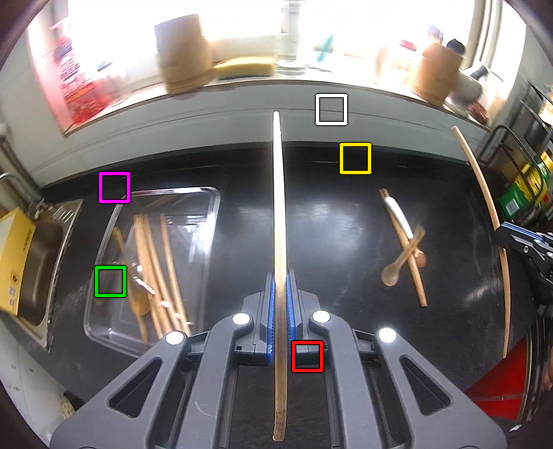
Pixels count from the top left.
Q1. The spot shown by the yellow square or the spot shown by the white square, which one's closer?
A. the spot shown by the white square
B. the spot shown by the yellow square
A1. A

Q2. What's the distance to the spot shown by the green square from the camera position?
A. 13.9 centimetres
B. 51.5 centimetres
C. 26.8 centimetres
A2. C

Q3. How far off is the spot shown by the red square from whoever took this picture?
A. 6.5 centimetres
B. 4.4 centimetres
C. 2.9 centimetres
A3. A

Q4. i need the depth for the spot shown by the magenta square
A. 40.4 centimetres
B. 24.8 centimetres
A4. A

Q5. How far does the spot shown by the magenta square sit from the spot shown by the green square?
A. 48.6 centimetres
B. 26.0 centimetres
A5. B

